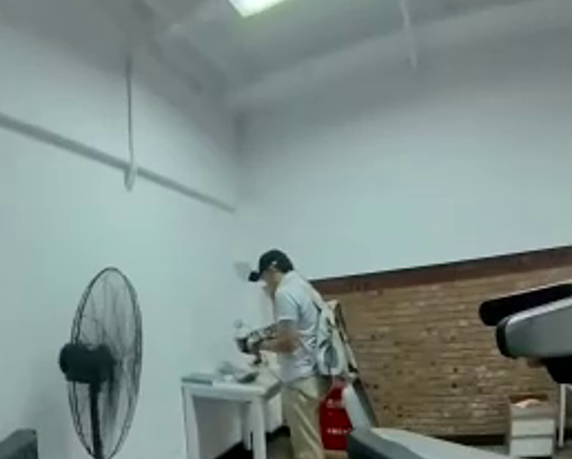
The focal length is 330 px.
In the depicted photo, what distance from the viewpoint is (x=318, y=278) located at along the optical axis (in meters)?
2.903

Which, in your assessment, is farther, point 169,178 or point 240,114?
point 240,114

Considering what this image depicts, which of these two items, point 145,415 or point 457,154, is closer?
point 145,415

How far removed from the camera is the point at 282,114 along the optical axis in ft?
10.510

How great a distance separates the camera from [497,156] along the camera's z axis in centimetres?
249.1

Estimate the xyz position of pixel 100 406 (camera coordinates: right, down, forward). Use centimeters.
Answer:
(-76.0, 75.8, 114.9)

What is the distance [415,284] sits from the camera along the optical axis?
2.702m

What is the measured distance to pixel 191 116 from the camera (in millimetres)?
2668

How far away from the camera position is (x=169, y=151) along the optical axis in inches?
90.80

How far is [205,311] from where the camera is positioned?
2.401 meters

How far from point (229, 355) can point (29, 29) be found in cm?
265.2

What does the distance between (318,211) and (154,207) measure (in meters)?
1.431

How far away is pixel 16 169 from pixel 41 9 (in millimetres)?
1011

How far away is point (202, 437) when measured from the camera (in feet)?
6.785

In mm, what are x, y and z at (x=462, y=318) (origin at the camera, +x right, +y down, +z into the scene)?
(1393, 651, 2534)

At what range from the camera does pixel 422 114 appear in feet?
8.966

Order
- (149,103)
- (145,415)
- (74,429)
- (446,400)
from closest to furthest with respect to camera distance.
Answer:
(74,429)
(145,415)
(149,103)
(446,400)

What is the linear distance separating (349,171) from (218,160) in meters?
1.125

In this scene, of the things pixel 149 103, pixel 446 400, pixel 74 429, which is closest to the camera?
pixel 74 429

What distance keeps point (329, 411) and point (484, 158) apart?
229.6 centimetres

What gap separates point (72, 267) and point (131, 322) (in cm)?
44.3

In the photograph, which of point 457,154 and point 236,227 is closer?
point 457,154

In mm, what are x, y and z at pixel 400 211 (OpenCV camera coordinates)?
(908, -147, 2726)
